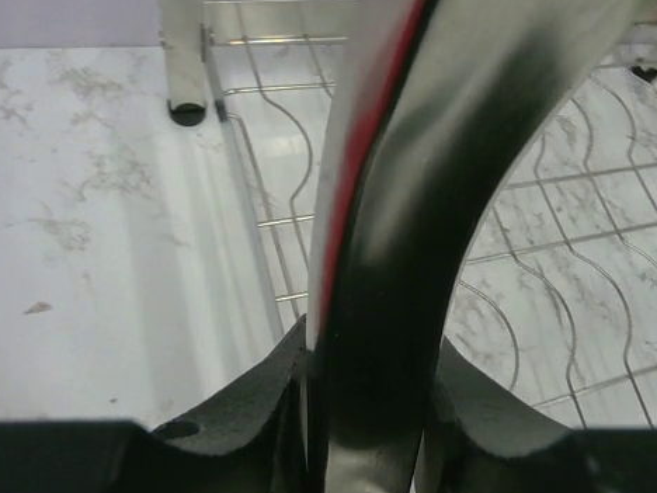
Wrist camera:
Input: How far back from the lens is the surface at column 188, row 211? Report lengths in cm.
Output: 33
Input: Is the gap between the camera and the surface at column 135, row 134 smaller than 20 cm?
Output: no
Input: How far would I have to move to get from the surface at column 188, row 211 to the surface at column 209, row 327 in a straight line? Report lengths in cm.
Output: 7
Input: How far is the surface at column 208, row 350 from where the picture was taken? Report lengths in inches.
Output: 12
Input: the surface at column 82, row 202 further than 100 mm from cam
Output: yes
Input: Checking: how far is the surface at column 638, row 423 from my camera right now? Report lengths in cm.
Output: 32
